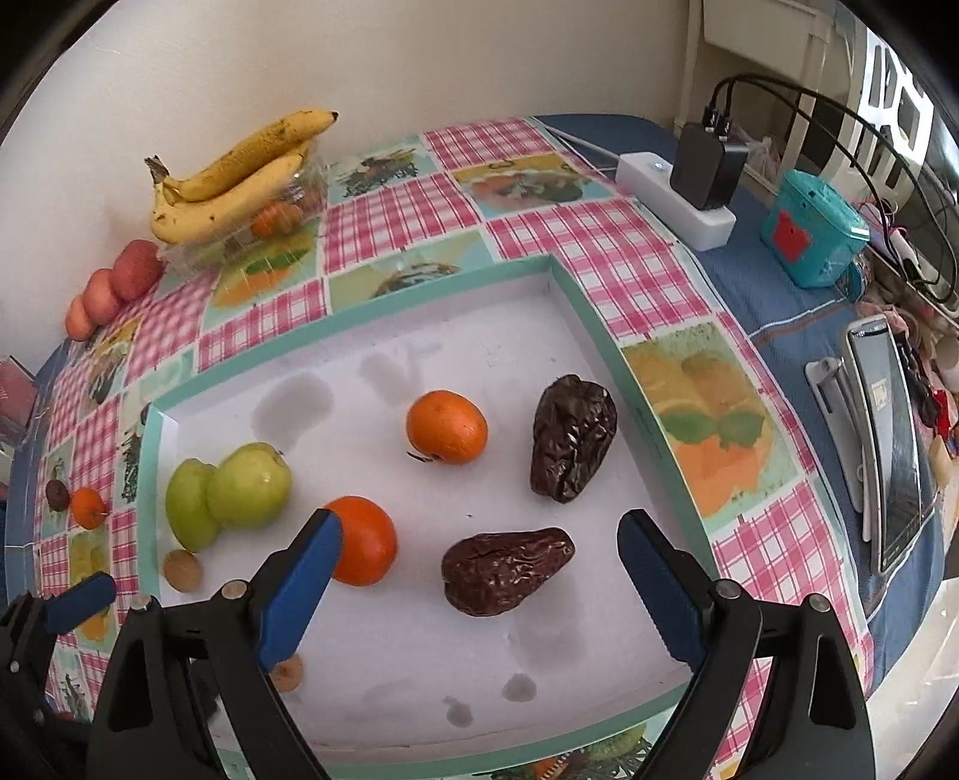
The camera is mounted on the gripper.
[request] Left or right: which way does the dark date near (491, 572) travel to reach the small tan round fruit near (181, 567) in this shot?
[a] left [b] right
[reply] [a]
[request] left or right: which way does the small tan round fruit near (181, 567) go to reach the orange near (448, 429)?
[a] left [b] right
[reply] [b]
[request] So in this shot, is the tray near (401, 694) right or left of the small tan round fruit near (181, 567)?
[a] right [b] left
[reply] [a]
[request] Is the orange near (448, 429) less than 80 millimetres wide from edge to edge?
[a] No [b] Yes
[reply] [b]
